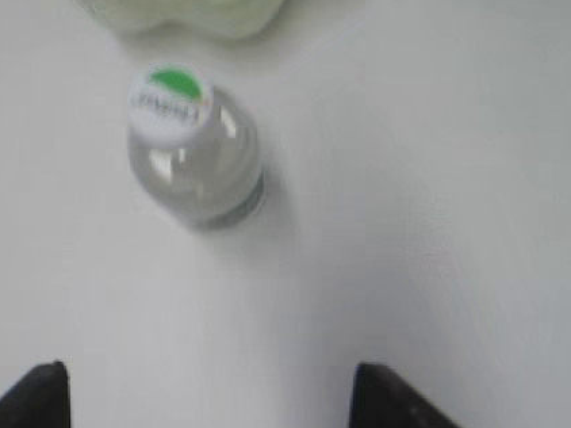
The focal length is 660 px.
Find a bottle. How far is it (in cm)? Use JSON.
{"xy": [194, 142], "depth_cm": 22.7}
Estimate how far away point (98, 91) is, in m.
0.41
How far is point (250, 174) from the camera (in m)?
0.30
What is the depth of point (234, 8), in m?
0.38
